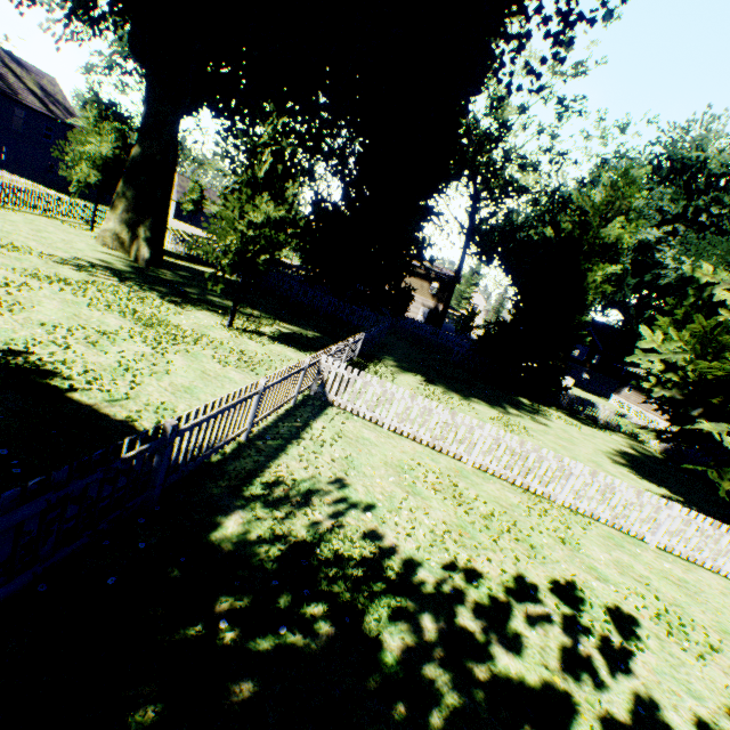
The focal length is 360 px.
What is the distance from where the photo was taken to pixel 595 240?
75.8 feet

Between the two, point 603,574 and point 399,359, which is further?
point 399,359

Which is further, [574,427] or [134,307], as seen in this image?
[574,427]

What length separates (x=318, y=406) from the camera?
399 inches

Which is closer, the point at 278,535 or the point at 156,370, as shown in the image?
the point at 278,535

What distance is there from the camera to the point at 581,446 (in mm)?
17156

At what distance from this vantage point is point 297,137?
33.5 metres

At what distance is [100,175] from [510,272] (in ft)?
134

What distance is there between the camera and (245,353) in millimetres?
11930

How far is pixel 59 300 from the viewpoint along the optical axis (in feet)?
34.4

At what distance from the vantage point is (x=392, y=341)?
101 ft

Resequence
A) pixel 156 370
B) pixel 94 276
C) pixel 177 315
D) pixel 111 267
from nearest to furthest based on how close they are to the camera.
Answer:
pixel 156 370, pixel 177 315, pixel 94 276, pixel 111 267

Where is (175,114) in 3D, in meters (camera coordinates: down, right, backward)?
(-13.16, -9.98, -19.19)

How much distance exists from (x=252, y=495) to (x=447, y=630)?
10.9 feet

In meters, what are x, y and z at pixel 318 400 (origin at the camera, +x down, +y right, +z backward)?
(1.04, -1.33, -10.53)

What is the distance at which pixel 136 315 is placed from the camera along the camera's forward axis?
1167 centimetres

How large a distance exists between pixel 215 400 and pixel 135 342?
5794 mm

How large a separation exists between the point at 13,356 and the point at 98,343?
188 cm

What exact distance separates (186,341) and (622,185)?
88.5 ft

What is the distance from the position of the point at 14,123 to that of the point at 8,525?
5221 centimetres

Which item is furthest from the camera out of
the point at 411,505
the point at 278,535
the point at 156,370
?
the point at 156,370

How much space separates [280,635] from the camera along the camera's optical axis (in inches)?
153

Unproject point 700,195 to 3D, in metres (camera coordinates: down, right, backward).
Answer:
(-16.49, 32.70, -35.53)
